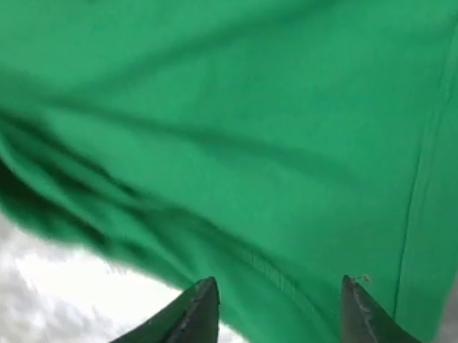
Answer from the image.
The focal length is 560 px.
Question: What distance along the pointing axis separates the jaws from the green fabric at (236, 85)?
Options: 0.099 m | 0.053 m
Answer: 0.099 m

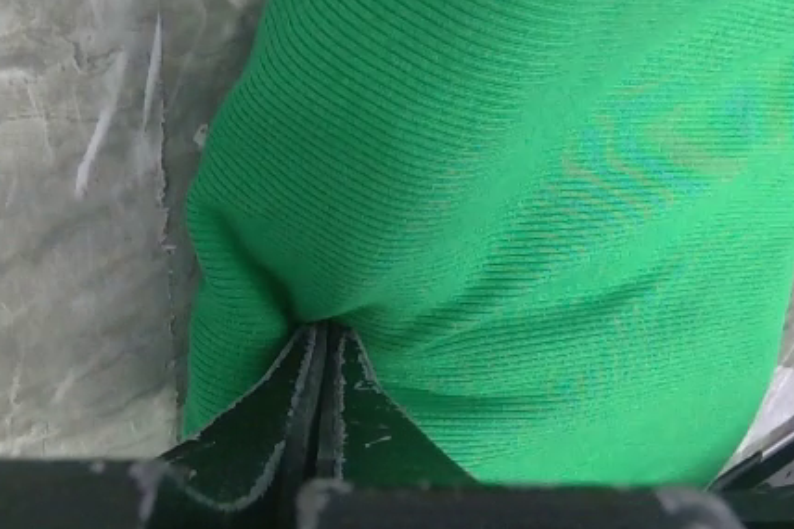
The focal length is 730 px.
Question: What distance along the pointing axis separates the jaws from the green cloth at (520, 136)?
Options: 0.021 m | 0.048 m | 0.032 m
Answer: 0.021 m

